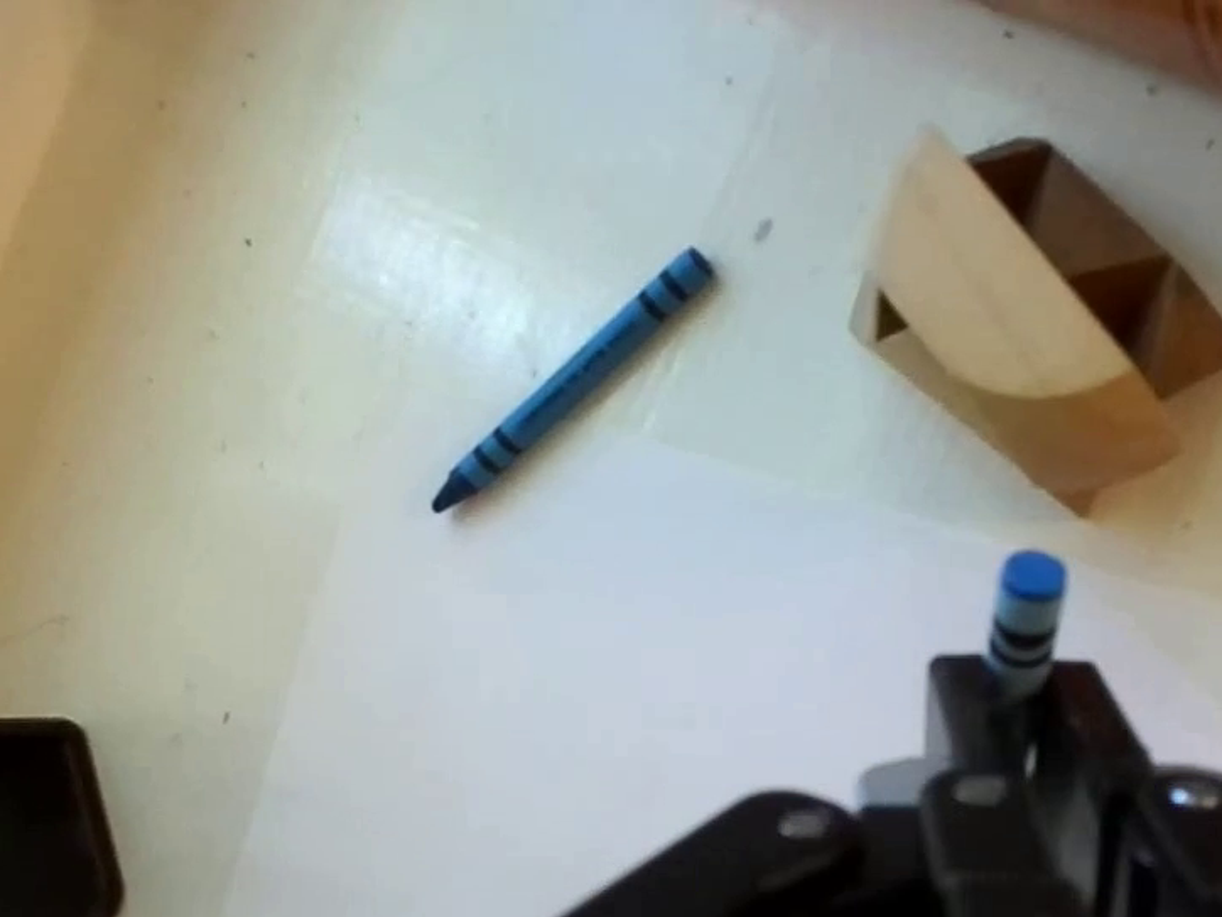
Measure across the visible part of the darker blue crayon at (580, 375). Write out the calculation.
Actual size: about 8.5 cm
Endpoints: (437, 511), (705, 259)
Apparent size = sqrt((705 - 437)^2 + (511 - 259)^2) = 368 px
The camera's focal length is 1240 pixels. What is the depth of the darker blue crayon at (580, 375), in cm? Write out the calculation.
Depth = focal length * actual size / apparent size = 1240 * 8.5 / 368 = 28.6 cm
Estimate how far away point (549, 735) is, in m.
0.28
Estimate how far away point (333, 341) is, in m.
0.31
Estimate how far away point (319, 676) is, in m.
0.30
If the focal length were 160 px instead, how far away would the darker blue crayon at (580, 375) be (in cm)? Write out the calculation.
Depth = focal length * actual size / apparent size = 160 * 8.5 / 368 = 3.7 cm
